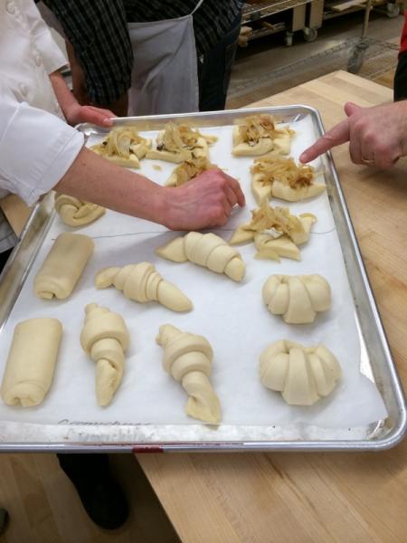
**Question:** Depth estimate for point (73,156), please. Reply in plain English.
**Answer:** The camera sees point (73,156) at a depth of 84 centimetres.

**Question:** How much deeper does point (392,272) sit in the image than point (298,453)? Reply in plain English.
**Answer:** From the viewpoint, point (392,272) is farther than point (298,453) by approximately 16 centimetres.

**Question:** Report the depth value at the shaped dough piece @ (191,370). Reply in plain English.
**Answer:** The camera is separated from the shaped dough piece @ (191,370) by 74 centimetres.

